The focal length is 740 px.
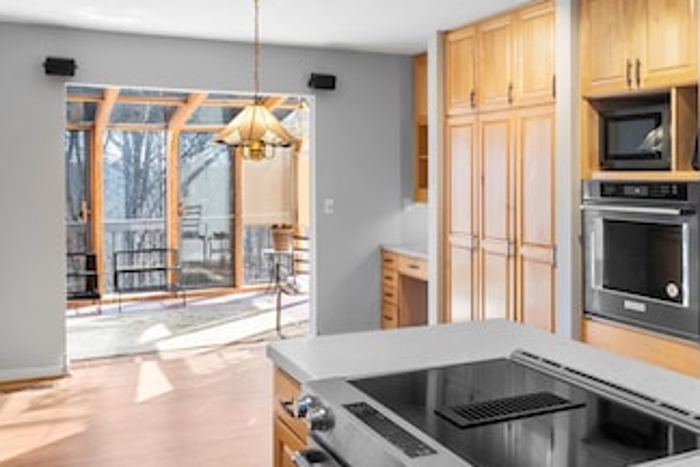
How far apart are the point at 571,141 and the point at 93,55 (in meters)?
3.36

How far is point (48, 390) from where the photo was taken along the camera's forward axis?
5.03m

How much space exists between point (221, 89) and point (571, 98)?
2813 mm

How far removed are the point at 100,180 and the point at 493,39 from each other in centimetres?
544

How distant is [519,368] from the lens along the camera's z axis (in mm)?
2009

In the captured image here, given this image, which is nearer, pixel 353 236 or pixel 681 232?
pixel 681 232

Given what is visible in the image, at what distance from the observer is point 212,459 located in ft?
12.5

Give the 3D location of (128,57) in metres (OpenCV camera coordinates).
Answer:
(-1.59, -1.27, 5.37)

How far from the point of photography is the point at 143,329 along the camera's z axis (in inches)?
277

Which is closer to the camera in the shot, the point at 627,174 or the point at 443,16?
the point at 627,174

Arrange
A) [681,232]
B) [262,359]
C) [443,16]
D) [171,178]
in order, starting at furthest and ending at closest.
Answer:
[171,178]
[262,359]
[443,16]
[681,232]

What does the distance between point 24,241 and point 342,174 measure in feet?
7.95

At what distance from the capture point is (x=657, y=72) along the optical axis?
3.41m

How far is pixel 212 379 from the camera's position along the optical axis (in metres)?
5.27

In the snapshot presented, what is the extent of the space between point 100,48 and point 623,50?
356 cm

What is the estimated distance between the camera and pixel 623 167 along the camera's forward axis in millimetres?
3670

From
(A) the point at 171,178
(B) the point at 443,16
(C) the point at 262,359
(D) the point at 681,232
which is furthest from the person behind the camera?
(A) the point at 171,178

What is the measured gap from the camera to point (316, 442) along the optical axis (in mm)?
1795

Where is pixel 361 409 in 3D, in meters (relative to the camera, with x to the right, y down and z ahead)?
(0.03, 0.39, 1.67)

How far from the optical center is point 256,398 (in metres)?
4.78

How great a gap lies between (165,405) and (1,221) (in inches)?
67.5

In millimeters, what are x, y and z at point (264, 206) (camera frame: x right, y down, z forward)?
(-1069, -353, 9479)

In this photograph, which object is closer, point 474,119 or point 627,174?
point 627,174
